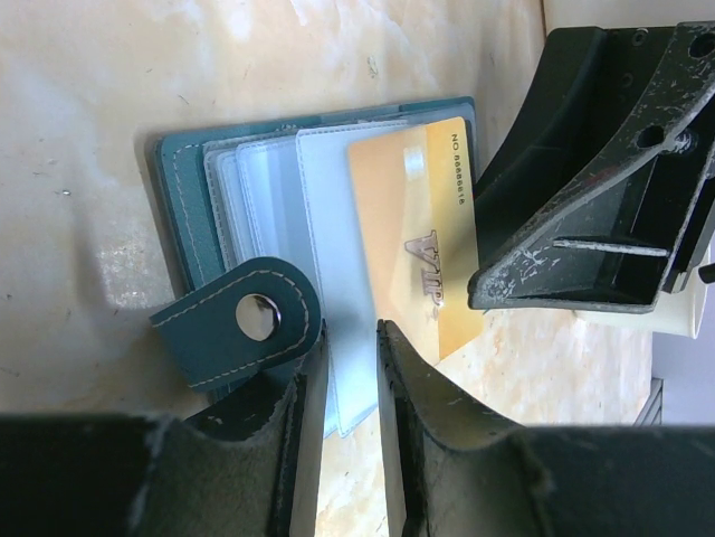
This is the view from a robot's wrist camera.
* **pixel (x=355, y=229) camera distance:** 14.6 cm
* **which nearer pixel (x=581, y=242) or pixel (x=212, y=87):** pixel (x=212, y=87)
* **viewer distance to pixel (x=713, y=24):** 15.9 cm
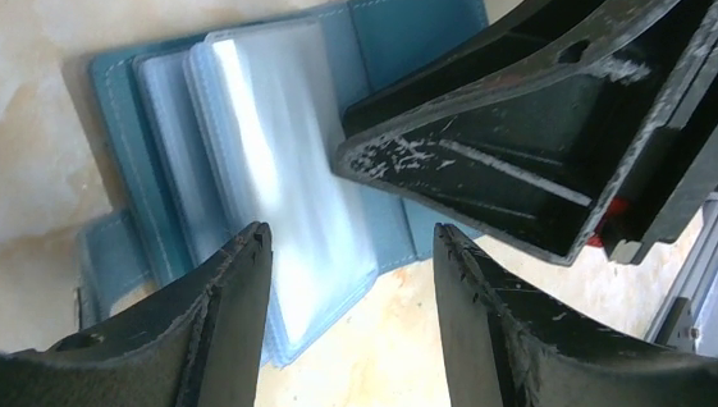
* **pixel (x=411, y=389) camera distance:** 24.5 cm
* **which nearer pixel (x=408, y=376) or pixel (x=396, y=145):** pixel (x=396, y=145)
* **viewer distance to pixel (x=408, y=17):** 20.6 cm
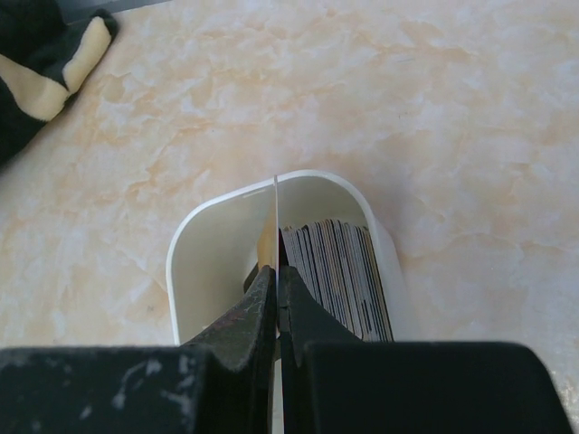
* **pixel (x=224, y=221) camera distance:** 20.2 cm
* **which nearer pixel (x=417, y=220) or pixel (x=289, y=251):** pixel (x=289, y=251)
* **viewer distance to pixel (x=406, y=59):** 25.1 cm
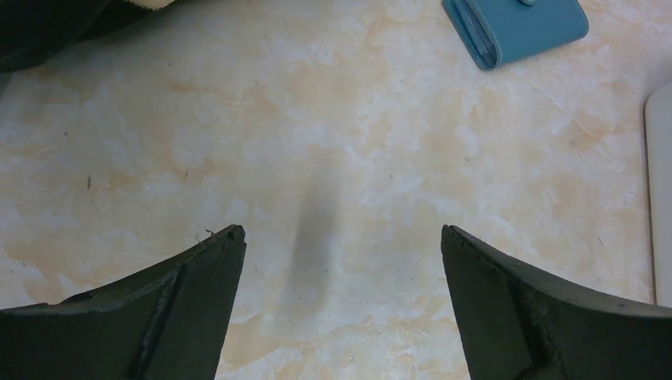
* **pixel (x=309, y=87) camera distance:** 24.6 cm
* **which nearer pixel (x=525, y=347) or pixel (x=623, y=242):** pixel (x=525, y=347)
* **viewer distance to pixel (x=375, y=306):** 22.7 cm
